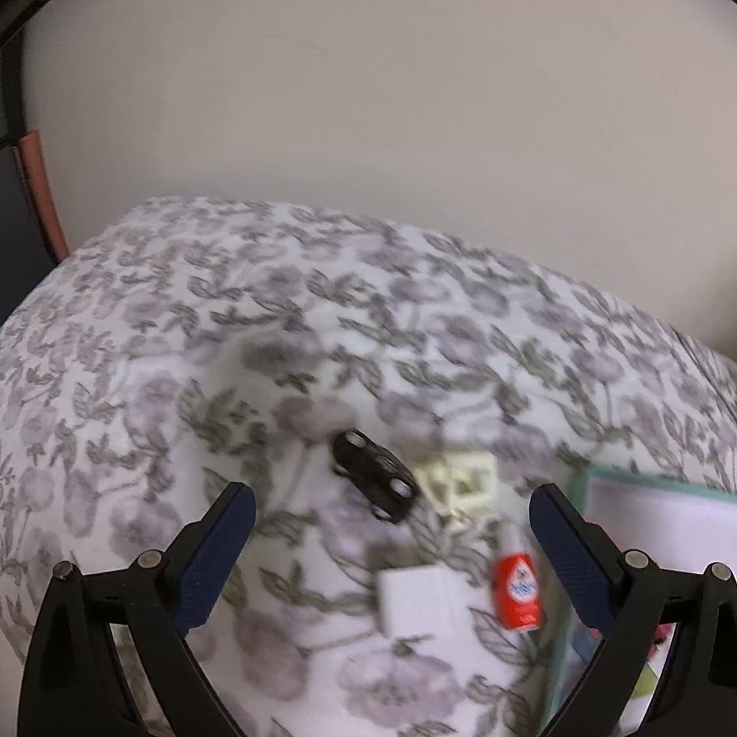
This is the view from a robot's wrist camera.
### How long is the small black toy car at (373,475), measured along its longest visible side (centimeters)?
7.0

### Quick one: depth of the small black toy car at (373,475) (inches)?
8.4

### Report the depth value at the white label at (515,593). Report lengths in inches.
7.1

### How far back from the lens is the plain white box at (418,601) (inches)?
6.6

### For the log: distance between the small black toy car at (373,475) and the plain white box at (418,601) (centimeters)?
8.3

